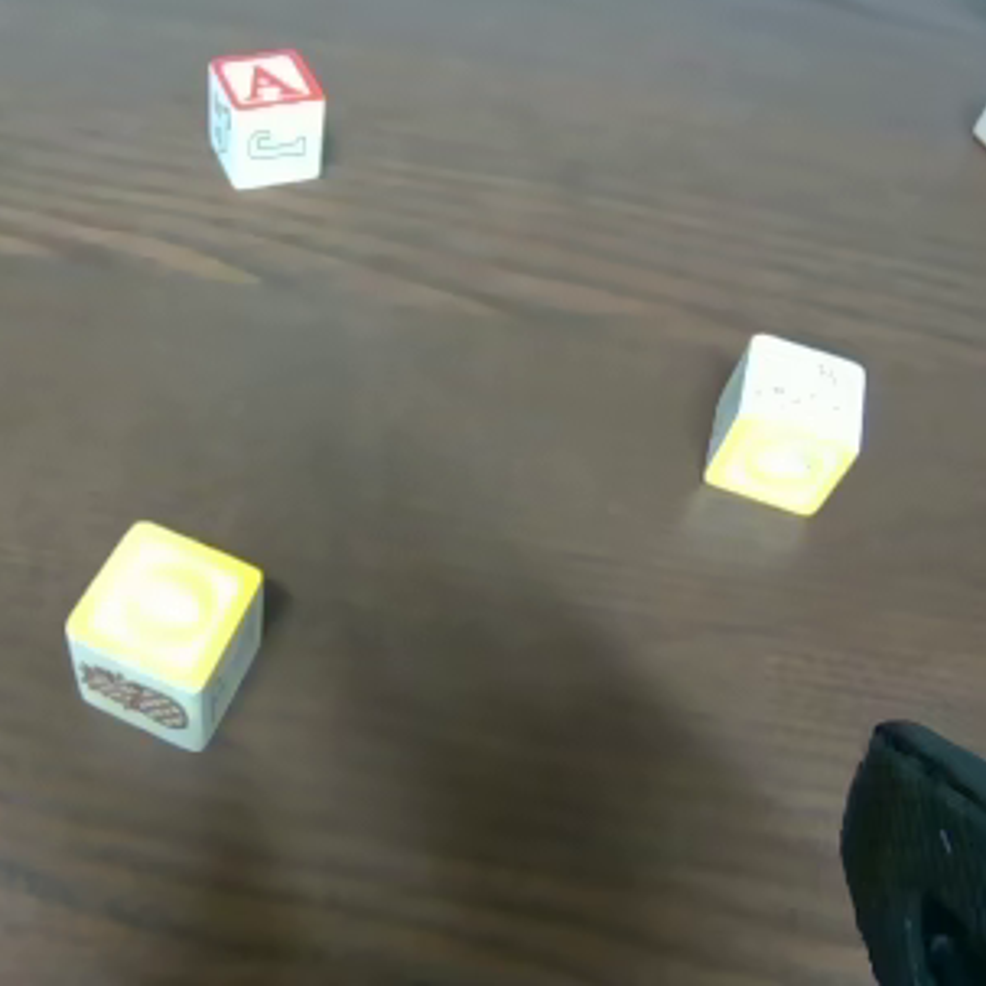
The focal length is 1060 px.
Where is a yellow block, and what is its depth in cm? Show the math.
Location: (170, 632)
Endpoints: (120, 720), (208, 545)
Size in pixels = √((208 − 120)² + (720 − 545)²) = 196 px
Real size ≈ 4.1 cm
Distance from the camera = focal length × real size / size in pixels = 1060 × 4.1 / 196 = 22.2 cm
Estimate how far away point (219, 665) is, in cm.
20.4
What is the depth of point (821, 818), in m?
0.223
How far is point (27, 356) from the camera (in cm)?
28.9
